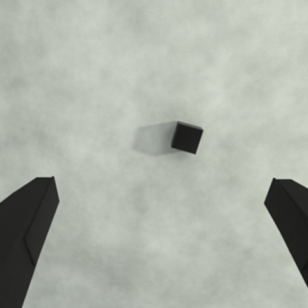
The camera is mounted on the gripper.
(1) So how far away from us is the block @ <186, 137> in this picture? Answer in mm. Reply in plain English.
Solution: In camera coordinates, the block @ <186, 137> has a depth of 259mm.
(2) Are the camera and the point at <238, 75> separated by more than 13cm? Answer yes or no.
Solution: Yes
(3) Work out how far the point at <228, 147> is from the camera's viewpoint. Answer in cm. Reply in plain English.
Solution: The point at <228, 147> has a depth from the camera of 28.5cm.
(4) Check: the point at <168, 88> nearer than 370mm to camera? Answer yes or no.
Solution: Yes
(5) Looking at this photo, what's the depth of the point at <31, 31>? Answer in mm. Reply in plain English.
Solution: The distance from the camera to the point at <31, 31> is 267mm.
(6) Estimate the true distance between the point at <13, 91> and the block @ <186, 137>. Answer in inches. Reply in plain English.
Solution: distance from the point at <13, 91> to the block @ <186, 137> is roughly 7.9in
